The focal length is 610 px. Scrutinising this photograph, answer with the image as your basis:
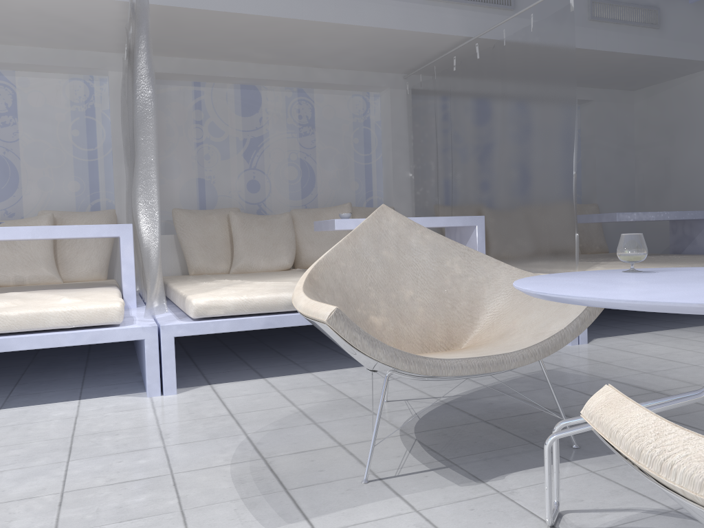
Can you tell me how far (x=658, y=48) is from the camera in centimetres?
489

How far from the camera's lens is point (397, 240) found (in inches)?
87.5

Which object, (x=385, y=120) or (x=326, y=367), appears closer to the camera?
(x=326, y=367)

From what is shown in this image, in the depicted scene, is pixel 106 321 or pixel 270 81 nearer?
pixel 106 321

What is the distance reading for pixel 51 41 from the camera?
13.2 feet

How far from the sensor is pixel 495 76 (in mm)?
4000

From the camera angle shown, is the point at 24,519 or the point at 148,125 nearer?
the point at 24,519

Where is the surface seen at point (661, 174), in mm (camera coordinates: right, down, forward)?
(2972, -854, 5850)

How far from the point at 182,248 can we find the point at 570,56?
2.86m

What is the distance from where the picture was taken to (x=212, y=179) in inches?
189

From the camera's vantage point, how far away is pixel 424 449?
181 centimetres

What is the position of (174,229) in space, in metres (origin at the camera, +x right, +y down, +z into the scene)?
(-1.37, -0.27, 4.70)

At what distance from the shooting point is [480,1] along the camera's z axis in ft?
13.9

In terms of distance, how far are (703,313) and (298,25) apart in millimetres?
3546

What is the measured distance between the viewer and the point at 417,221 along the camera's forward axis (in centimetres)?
388

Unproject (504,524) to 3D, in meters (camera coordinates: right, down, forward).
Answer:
(0.33, 0.57, 1.34)

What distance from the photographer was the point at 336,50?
14.6 feet

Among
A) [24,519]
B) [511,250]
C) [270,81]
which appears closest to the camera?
[24,519]

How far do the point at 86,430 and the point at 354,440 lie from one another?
96 cm

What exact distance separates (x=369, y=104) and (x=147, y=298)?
3.30m

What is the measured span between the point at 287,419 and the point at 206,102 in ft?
10.8

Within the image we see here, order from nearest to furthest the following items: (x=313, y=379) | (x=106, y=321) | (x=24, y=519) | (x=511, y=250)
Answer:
(x=24, y=519), (x=106, y=321), (x=313, y=379), (x=511, y=250)

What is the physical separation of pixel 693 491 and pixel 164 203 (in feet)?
15.1
